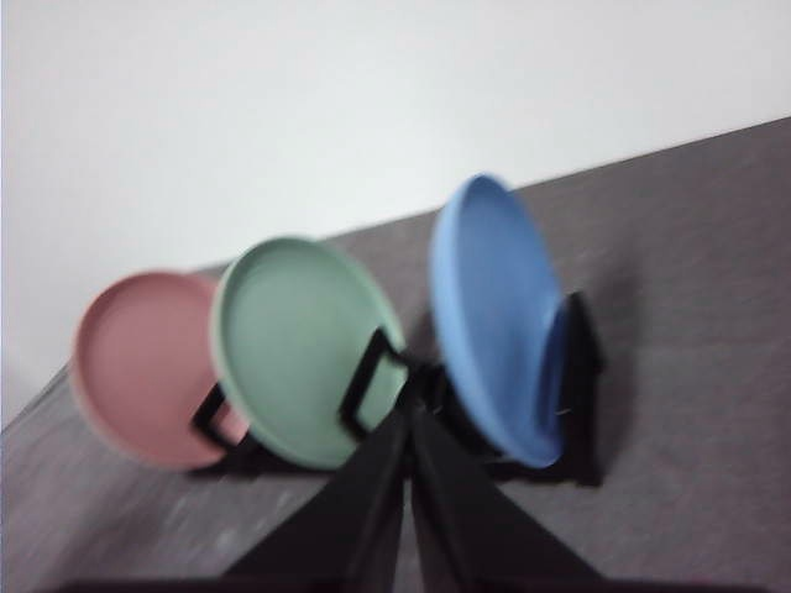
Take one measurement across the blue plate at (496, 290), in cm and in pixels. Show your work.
Actual size ≈ 18.2 cm
Edge pixels: (481, 175), (517, 460)
Size in the image = √((517 − 481)² + (460 − 175)²) = 287 px
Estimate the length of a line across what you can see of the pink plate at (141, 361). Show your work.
Actual size ≈ 18.3 cm
Edge pixels: (140, 274), (149, 463)
Size in the image = √((149 − 140)² + (463 − 274)²) = 189 px
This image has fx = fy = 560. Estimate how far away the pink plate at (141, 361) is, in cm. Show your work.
Distance from the camera = focal length × actual size / size in the image = 560 × 18.3 / 189 = 54.2 cm
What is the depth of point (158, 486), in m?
0.579
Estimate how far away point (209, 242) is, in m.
1.007
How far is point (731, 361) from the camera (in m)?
0.412
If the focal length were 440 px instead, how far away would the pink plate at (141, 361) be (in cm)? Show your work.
Distance from the camera = focal length × actual size / size in the image = 440 × 18.3 / 189 = 42.6 cm
